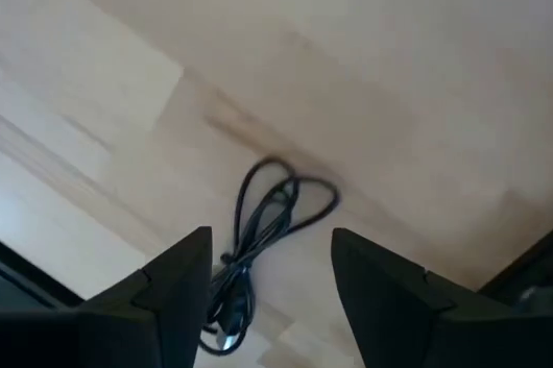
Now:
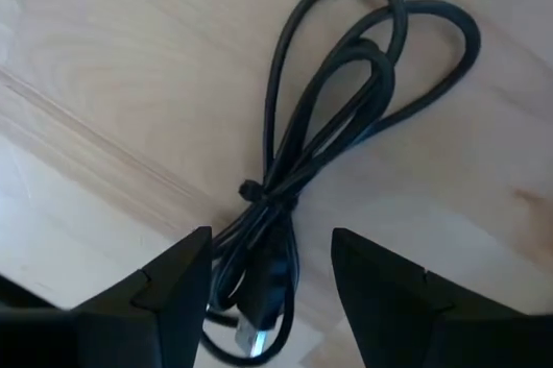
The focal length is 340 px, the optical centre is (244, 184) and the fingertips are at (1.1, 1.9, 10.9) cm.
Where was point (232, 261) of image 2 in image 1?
[214, 295]
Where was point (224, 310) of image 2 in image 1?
[210, 324]
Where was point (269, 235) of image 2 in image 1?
[236, 282]
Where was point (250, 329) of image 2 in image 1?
[224, 335]
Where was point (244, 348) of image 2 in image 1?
[220, 345]
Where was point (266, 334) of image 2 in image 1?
[232, 337]
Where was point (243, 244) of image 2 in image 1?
[222, 287]
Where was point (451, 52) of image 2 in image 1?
[326, 199]
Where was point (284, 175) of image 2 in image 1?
[244, 251]
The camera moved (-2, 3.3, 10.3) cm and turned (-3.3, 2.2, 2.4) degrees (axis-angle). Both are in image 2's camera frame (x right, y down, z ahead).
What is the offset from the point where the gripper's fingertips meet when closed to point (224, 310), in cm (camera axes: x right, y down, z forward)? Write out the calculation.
Match in image 1: (210, 324)
Lens distortion: small
Without the rotation = (210, 324) rotated by (3.3, -2.2, -2.4) degrees = (203, 304)
Shift in x = 203 - 224 = -21 px
Pixels from centre = 203 - 244 = -41 px
Depth = (focal length * move right - pixels from centre * move ahead) / shift = (340 * (-2) - (-41) * 10.3) / (-21) = (-680 - (-422.3)) / (-21) = -257.7 / (-21) = 12.3 cm
Right of the camera = (x - centre x) * depth / focal length = (224 - 244) * 12.3 / 340 = -0.7 cm
Down from the camera = (y - centre y) * depth / focal length = (310 - 184) * 12.3 / 340 = 4.6 cm
From the fingertips = (right, down, depth) - fingertips = (-0.7, 4.6, 12.3) - (1.1, 1.9, 10.9) = (-1.8, 2.7, 1.4) cm
Would closing now pinch that exact spot? no
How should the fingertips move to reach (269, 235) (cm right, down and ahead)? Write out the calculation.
Match in image 1: (236, 282)
Lens distortion: small
Without the rotation = (236, 282) rotated by (3.3, -2.2, -2.4) degrees = (227, 262)
Shift in x = 227 - 269 = -42 px
Pixels from centre = 227 - 244 = -17 px
Depth = (focal length * move right - pixels from centre * move ahead) / shift = (340 * (-2) - (-17) * 10.3) / (-42) = (-680 - (-175.1)) / (-42) = -504.9 / (-42) = 12.0 cm
Right of the camera = (x - centre x) * depth / focal length = (269 - 244) * 12.0 / 340 = 0.9 cm
Down from the camera = (y - centre y) * depth / focal length = (235 - 184) * 12.0 / 340 = 1.8 cm
From the fingertips = (right, down, depth) - fingertips = (0.9, 1.8, 12.0) - (1.1, 1.9, 10.9) = (-0.2, -0.1, 1.1) cm
Would closing now pinch that exact spot? maybe
